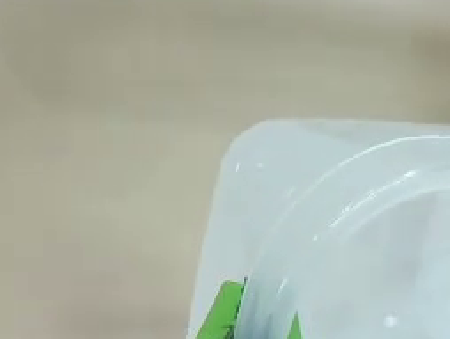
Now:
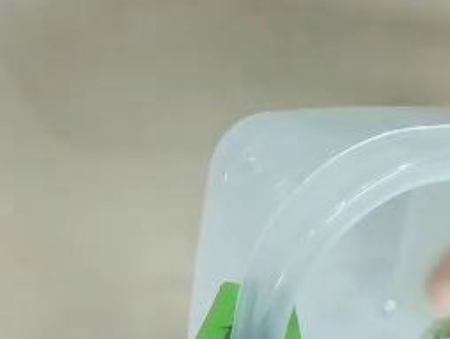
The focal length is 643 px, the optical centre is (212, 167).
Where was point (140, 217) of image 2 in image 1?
[194, 177]
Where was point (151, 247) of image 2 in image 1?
[202, 207]
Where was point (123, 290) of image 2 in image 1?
[172, 247]
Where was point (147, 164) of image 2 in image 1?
[204, 126]
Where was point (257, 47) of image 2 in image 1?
[309, 22]
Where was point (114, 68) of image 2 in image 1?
[179, 34]
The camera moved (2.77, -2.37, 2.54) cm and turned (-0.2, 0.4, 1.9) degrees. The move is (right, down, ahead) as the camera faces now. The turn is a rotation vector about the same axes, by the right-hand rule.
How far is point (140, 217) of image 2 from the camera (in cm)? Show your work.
Same point in image 1: (194, 177)
Lens distortion: small
Without the rotation = (194, 177) rotated by (0.2, -0.4, -1.9) degrees = (190, 175)
Parallax in x = 190 - 140 = 50 px
Pixels from centre = 190 - 212 = -22 px
Depth = (focal length * move right - pixels from centre * move ahead) / parallax = (643 * 2.77 - (-22) * 2.54) / 50 = (1781.11 - (-55.88)) / 50 = 1836.99 / 50 = 36.7 cm
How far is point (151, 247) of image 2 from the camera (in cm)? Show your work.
Same point in image 1: (202, 207)
Lens distortion: small
Without the rotation = (202, 207) rotated by (0.2, -0.4, -1.9) degrees = (199, 205)
Parallax in x = 199 - 151 = 48 px
Pixels from centre = 199 - 212 = -13 px
Depth = (focal length * move right - pixels from centre * move ahead) / parallax = (643 * 2.77 - (-13) * 2.54) / 48 = (1781.11 - (-33.02)) / 48 = 1814.13 / 48 = 37.8 cm
